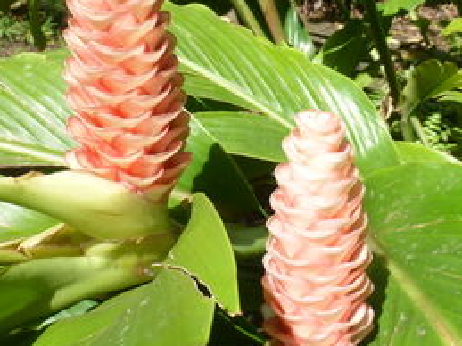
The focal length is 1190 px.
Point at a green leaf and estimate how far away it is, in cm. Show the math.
Pixel: (273, 81)
Edge pixels: (172, 29), (393, 143)
Apparent span = √((393 − 172)² + (143 − 29)²) = 249 px
Actual span ≈ 16.0 cm
Depth = focal length × actual span ÷ apparent span = 1190 × 16.0 ÷ 249 = 76.5 cm
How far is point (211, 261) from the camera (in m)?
0.510
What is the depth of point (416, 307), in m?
0.566
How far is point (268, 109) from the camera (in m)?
0.746
